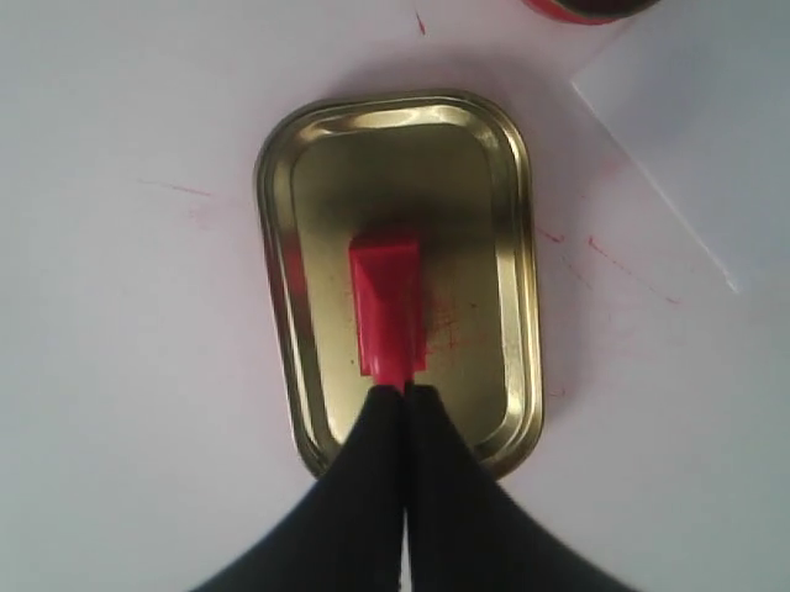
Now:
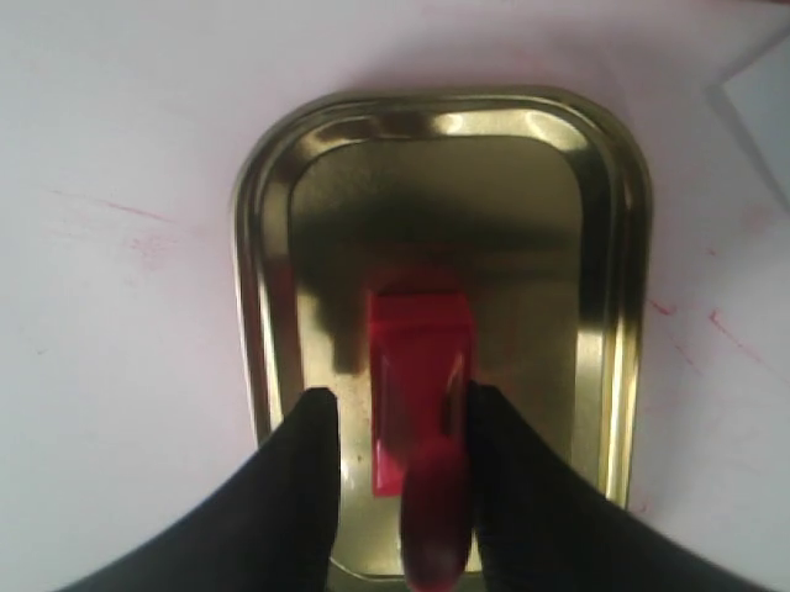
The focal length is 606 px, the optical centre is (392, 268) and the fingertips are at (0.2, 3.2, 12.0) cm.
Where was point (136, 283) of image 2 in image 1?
[191, 241]
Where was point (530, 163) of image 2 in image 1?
[449, 141]
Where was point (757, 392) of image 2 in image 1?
[632, 297]
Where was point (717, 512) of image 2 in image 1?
[617, 396]
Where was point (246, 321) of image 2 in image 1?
[268, 261]
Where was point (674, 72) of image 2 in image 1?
[538, 74]
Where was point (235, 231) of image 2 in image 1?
[256, 197]
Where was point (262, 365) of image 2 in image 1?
[281, 292]
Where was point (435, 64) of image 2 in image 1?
[380, 80]
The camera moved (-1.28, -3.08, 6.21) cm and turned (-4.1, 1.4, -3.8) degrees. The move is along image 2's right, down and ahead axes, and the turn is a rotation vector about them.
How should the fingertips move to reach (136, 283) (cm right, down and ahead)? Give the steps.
Same point in image 1: (191, 241)
Lens distortion: small
Corrected for the turn = (191, 241) rotated by (4.1, -1.4, 3.8) degrees = (177, 183)
Disparity in y = 183 - 283 = -100 px
Pixels from centre = 183 - 268 = -85 px
Depth = (focal length × move down - pixels from centre × move ahead) / disparity = (606 × (-3.08) - (-85) × 6.21) / (-100) = (-1866.48 - (-527.85)) / (-100) = -1338.63 / (-100) = 13.4 cm
Right of the camera = (x - centre x) × depth / focal length = (136 - 392) × 13.4 / 606 = -5.7 cm
Down from the camera = (y - centre y) × depth / focal length = (283 - 268) × 13.4 / 606 = 0.3 cm
From the fingertips = (right, down, depth) - fingertips = (-5.7, 0.3, 13.4) - (0.2, 3.2, 12.0) = (-5.9, -2.9, 1.4) cm
Is that point where the fingertips would close? no
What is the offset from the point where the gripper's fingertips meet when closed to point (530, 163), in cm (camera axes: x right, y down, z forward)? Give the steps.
Same point in image 1: (449, 141)
Lens distortion: small
Corrected for the turn = (449, 141) rotated by (4.1, -1.4, 3.8) degrees = (445, 99)
Disparity in x = 445 - 530 = -85 px
Pixels from centre = 445 - 392 = 53 px
Depth = (focal length × move right - pixels from centre × move ahead) / disparity = (606 × (-1.28) - 53 × 6.21) / (-85) = (-775.68 - 329.13) / (-85) = -1104.81 / (-85) = 13.0 cm
Right of the camera = (x - centre x) × depth / focal length = (530 - 392) × 13.0 / 606 = 3.0 cm
Down from the camera = (y - centre y) × depth / focal length = (163 - 268) × 13.0 / 606 = -2.3 cm
From the fingertips = (right, down, depth) - fingertips = (3.0, -2.3, 13.0) - (0.2, 3.2, 12.0) = (2.8, -5.5, 1.0) cm
Is that point where the fingertips would close? no
